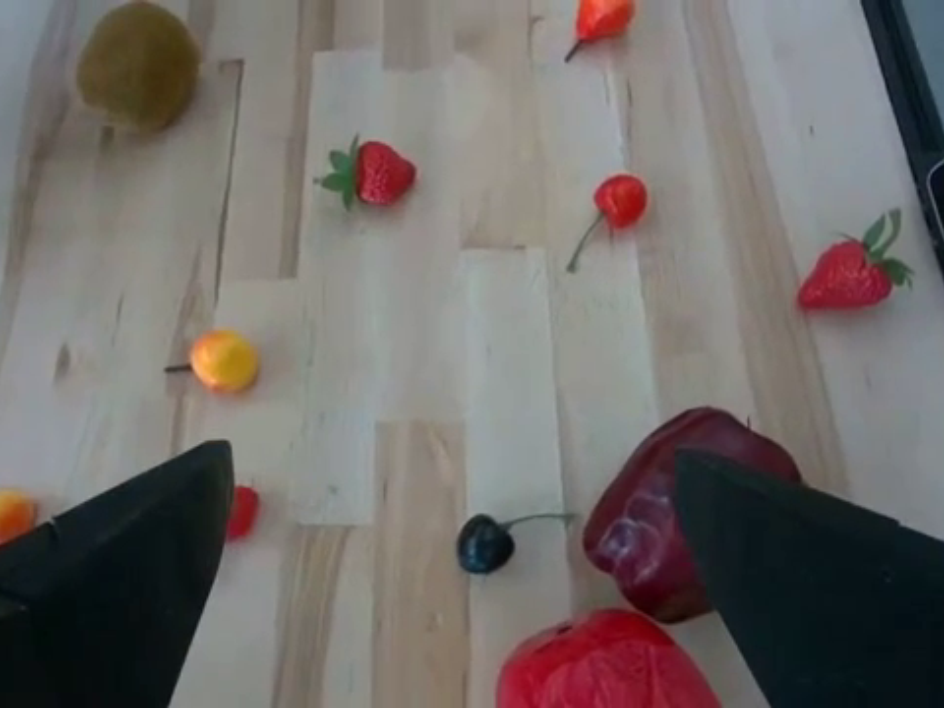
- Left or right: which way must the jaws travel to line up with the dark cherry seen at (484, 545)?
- right
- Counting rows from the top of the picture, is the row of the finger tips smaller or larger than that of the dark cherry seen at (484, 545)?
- smaller
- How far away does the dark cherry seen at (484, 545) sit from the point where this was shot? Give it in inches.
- 10.5 in
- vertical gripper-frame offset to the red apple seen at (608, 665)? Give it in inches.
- down by 4.5 in
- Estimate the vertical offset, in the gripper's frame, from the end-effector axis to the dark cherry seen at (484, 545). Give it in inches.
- down by 4.3 in
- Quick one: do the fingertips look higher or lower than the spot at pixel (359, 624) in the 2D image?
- higher
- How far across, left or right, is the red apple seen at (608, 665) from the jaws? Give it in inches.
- right by 2.4 in
